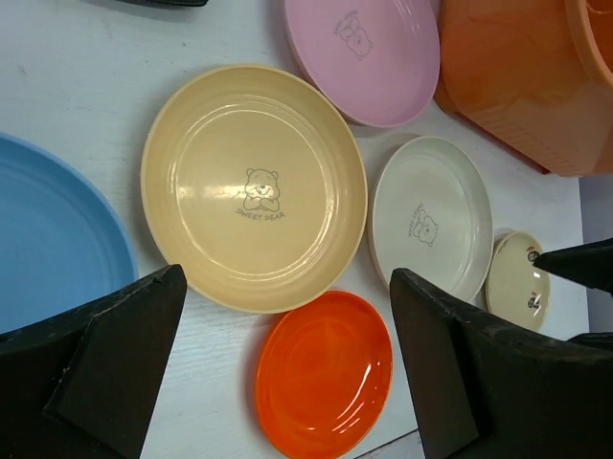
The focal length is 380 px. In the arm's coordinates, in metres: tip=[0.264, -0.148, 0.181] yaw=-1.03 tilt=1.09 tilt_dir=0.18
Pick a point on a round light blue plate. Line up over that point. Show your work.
Round light blue plate: pixel (67, 255)
Where the gripper would land: (176, 271)
Gap right in the picture ≈ -0.071 m
Gap up in the picture ≈ 0.010 m
Picture right, in the arm's axes = (cos(yaw), sin(yaw)) = (cos(-1.03), sin(-1.03)) = (0.515, -0.857)
Picture up, in the arm's axes = (-sin(yaw), cos(yaw)) = (0.857, 0.515)
Move = gap right * picture right + gap up * picture up = -0.071 * (0.515, -0.857) + 0.010 * (0.857, 0.515) = (-0.028, 0.066) m
New position = tip + move = (0.264, -0.148) + (-0.028, 0.066) = (0.236, -0.082) m
Distance to move = sqrt((-0.028)^2 + 0.066^2) = 0.072 m
Lined up before moving (within 0.02 m)? 0.072 >= 0.02, so no
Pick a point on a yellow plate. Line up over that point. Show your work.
Yellow plate: pixel (254, 191)
Where the gripper would land: (176, 271)
Gap right in the picture ≈ 0.062 m
Gap up in the picture ≈ 0.067 m
Picture right, in the arm's axes = (cos(yaw), sin(yaw)) = (cos(-1.03), sin(-1.03)) = (0.515, -0.857)
Picture up, in the arm's axes = (-sin(yaw), cos(yaw)) = (0.857, 0.515)
Move = gap right * picture right + gap up * picture up = 0.062 * (0.515, -0.857) + 0.067 * (0.857, 0.515) = (0.089, -0.019) m
New position = tip + move = (0.264, -0.148) + (0.089, -0.019) = (0.353, -0.167) m
Distance to move = sqrt(0.089^2 + (-0.019)^2) = 0.091 m
Lined up before moving (within 0.02 m)? 0.091 >= 0.02, so no
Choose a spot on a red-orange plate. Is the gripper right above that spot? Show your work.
Red-orange plate: pixel (324, 370)
Where the gripper would land: (176, 271)
Gap right in the picture ≈ 0.139 m
Gap up in the picture ≈ -0.093 m
Picture right, in the arm's axes = (cos(yaw), sin(yaw)) = (cos(-1.03), sin(-1.03)) = (0.515, -0.857)
Picture up, in the arm's axes = (-sin(yaw), cos(yaw)) = (0.857, 0.515)
Move = gap right * picture right + gap up * picture up = 0.139 * (0.515, -0.857) + (-0.093) * (0.857, 0.515) = (-0.008, -0.167) m
New position = tip + move = (0.264, -0.148) + (-0.008, -0.167) = (0.256, -0.315) m
Distance to move = sqrt((-0.008)^2 + (-0.167)^2) = 0.167 m
Lined up (within 0.02 m)? 0.167 >= 0.02, so no
